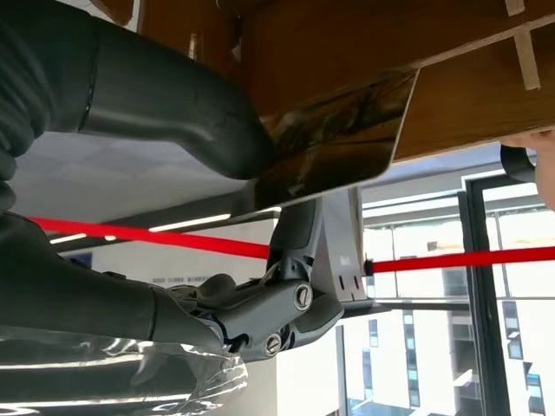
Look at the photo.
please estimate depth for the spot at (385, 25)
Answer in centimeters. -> 12.2
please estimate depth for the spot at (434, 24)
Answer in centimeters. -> 11.3
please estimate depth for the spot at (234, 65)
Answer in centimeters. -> 15.7
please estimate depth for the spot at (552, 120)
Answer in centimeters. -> 11.9
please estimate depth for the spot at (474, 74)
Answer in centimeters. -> 13.3
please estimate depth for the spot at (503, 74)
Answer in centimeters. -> 12.8
